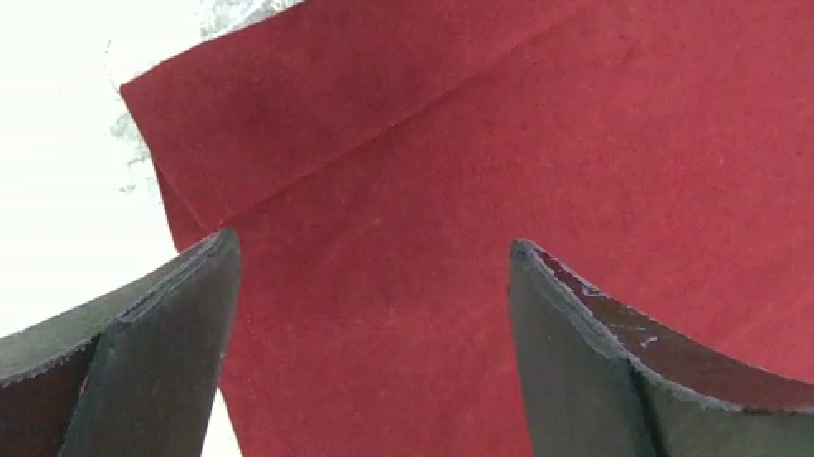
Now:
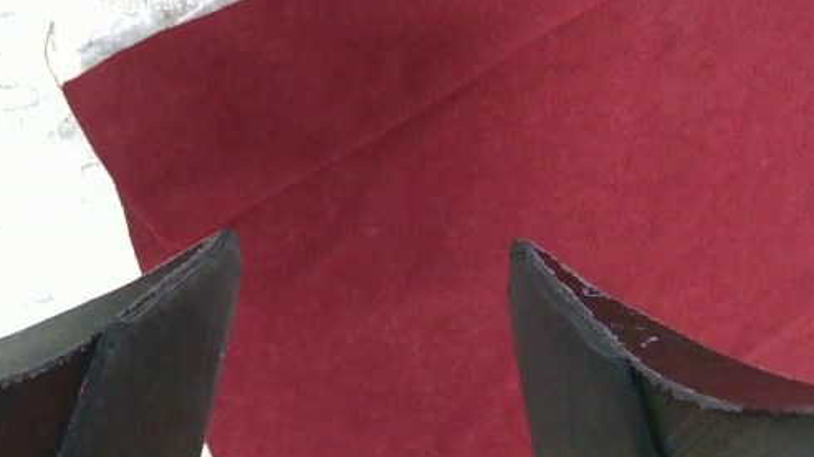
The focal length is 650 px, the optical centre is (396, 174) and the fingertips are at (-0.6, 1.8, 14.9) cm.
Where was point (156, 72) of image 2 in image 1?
[196, 76]
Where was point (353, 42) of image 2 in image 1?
[359, 52]
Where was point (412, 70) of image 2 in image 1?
[409, 76]
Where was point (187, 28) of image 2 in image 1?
[222, 41]
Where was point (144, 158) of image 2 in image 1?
[187, 148]
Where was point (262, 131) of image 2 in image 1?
[284, 127]
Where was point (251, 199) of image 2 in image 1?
[275, 187]
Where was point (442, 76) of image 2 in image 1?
[435, 82]
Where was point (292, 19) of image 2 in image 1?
[308, 33]
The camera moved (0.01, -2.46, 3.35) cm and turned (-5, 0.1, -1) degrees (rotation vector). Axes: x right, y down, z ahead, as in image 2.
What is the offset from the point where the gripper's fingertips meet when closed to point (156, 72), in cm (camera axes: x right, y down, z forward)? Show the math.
In image 1: (196, 76)
Lens distortion: small
With the camera's turn undone = (196, 76) rotated by (5, -0.1, 1) degrees = (194, 13)
Disparity in y = 13 − 72 = -59 px
Pixels from centre = 13 − 174 = -161 px
Depth = (focal length × move down − pixels from centre × move ahead) ÷ disparity = (650 × (-2.46) − (-161) × 3.35) ÷ (-59) = (-1599 − (-539.35)) ÷ (-59) = -1059.65 ÷ (-59) = 18.0 cm
Right of the camera = (x − centre x) × depth ÷ focal length = (156 − 396) × 18.0 ÷ 650 = -6.6 cm
Down from the camera = (y − centre y) × depth ÷ focal length = (72 − 174) × 18.0 ÷ 650 = -2.8 cm
From the fingertips = (right, down, depth) − fingertips = (-6.6, -2.8, 18.0) − (-0.6, 1.8, 14.9) = (-6.0, -4.6, 3.1) cm
If I closed now, would that point be between the fingertips? no
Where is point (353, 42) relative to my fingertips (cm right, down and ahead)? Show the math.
In image 1: (359, 52)
Lens distortion: small
With the camera's turn undone = (359, 52) rotated by (5, -0.1, 1) degrees = (360, -9)
Disparity in y = -9 − 42 = -51 px
Pixels from centre = -9 − 174 = -183 px
Depth = (focal length × move down − pixels from centre × move ahead) ÷ disparity = (650 × (-2.46) − (-183) × 3.35) ÷ (-51) = (-1599 − (-613.05)) ÷ (-51) = -985.95 ÷ (-51) = 19.3 cm
Right of the camera = (x − centre x) × depth ÷ focal length = (353 − 396) × 19.3 ÷ 650 = -1.3 cm
Down from the camera = (y − centre y) × depth ÷ focal length = (42 − 174) × 19.3 ÷ 650 = -3.9 cm
From the fingertips = (right, down, depth) − fingertips = (-1.3, -3.9, 19.3) − (-0.6, 1.8, 14.9) = (-0.7, -5.7, 4.4) cm
If I closed now, would that point be between the fingertips? no
